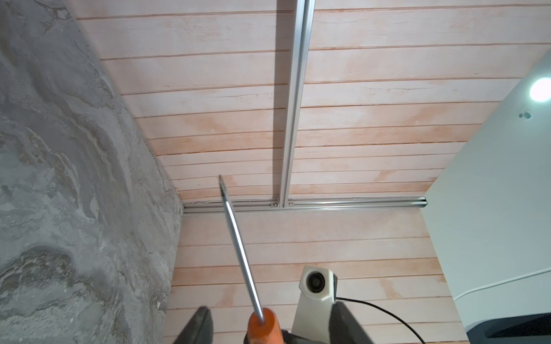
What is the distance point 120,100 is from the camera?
0.500 m

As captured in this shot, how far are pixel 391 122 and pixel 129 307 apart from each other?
2.534 feet

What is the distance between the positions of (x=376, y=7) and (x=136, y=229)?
2.152 feet

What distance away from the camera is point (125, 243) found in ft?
1.614

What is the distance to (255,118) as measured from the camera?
0.639 m

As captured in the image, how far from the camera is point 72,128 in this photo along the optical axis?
14.41 inches

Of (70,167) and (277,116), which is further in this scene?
(277,116)

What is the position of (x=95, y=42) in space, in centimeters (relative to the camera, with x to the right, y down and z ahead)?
(-33.7, -22.6, 44.6)

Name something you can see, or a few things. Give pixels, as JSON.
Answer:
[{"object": "thin black cable", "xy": [401, 318]}]

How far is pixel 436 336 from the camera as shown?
738mm

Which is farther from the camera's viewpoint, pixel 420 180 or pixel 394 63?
pixel 420 180

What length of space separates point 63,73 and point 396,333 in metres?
1.000

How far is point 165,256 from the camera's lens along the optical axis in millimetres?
695

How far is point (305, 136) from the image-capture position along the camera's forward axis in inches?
27.33

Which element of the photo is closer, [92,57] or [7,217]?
[7,217]

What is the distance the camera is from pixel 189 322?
81mm

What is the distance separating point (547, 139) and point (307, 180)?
1.581 meters

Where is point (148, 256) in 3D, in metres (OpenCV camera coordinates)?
(-0.319, 0.198, 0.585)
